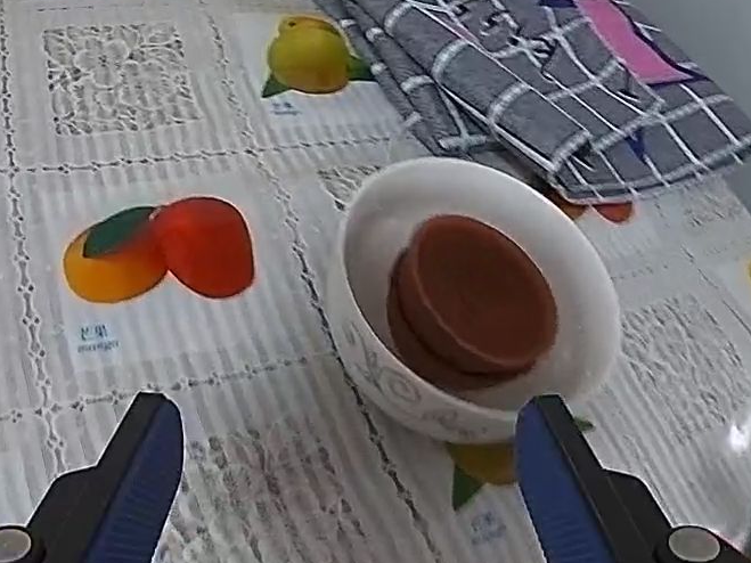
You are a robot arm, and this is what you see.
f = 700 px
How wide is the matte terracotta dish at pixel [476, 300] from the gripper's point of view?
6.9 cm
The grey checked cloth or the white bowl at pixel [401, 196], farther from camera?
The grey checked cloth
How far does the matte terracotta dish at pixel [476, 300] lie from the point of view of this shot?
27.0 cm
